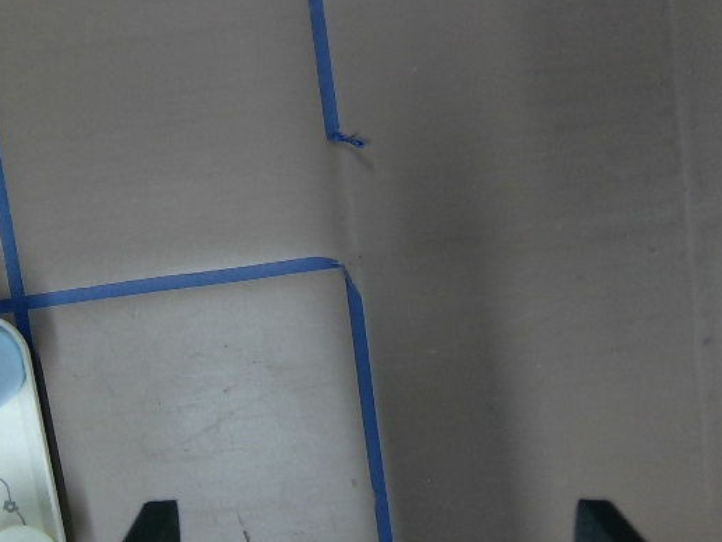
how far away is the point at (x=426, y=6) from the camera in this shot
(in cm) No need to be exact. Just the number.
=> 45
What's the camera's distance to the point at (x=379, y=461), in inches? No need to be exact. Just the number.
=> 19
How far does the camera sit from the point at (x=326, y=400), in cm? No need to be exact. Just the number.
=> 47
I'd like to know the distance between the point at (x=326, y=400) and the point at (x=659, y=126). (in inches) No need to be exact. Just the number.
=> 12
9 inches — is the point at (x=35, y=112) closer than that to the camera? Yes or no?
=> No
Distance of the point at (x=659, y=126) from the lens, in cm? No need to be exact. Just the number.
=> 46
